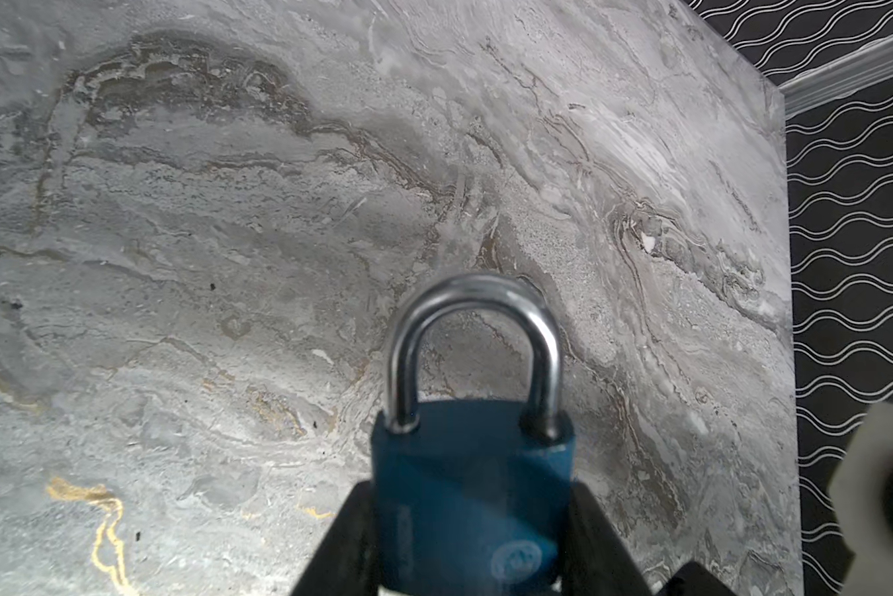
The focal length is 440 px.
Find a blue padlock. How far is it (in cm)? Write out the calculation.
Pixel: (473, 461)
Edges: (372, 438), (574, 438)
Apparent size = 574 − 372 = 202 px
Physical size ≈ 3.8 cm
Distance from the camera = focal length × physical size ÷ apparent size = 440 × 3.8 ÷ 202 = 8.3 cm
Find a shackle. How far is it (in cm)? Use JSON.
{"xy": [478, 290], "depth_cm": 7.9}
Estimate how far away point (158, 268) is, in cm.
23.2
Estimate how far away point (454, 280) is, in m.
0.08
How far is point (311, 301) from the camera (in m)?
0.27
